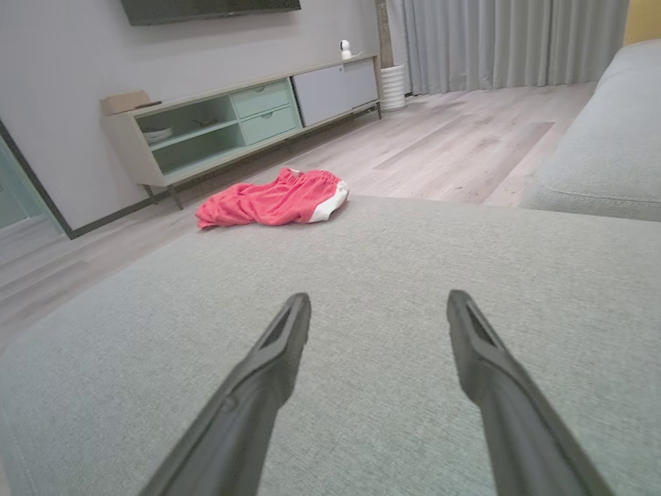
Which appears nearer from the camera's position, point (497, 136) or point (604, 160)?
point (604, 160)

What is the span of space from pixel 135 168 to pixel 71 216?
0.406 m

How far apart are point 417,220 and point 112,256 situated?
1598mm

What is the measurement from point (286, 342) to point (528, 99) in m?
3.171

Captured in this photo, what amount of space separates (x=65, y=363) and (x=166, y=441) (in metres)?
0.185

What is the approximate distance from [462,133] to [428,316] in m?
2.164

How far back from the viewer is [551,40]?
278.6 cm

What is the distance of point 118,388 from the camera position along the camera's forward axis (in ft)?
0.922

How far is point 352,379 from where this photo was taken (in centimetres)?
21.0

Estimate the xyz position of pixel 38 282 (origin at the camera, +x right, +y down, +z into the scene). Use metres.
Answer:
(-1.238, 0.148, 1.559)

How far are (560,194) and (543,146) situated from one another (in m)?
1.390

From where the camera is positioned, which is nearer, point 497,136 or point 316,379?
point 316,379

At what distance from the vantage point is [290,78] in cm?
229.7

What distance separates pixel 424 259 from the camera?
0.303m

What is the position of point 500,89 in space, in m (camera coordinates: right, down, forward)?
(1.634, -1.531, 3.198)

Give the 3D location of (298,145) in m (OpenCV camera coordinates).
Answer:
(-0.240, -0.792, 2.768)

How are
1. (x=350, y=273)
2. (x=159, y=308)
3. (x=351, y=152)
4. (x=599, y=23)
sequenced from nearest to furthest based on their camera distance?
(x=350, y=273) < (x=159, y=308) < (x=351, y=152) < (x=599, y=23)

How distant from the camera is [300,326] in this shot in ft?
0.313

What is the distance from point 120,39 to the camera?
6.299 ft

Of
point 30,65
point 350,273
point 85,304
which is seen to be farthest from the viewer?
point 30,65

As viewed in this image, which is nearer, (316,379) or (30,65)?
(316,379)

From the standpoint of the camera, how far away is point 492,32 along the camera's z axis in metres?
3.073

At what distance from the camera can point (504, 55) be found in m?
3.086
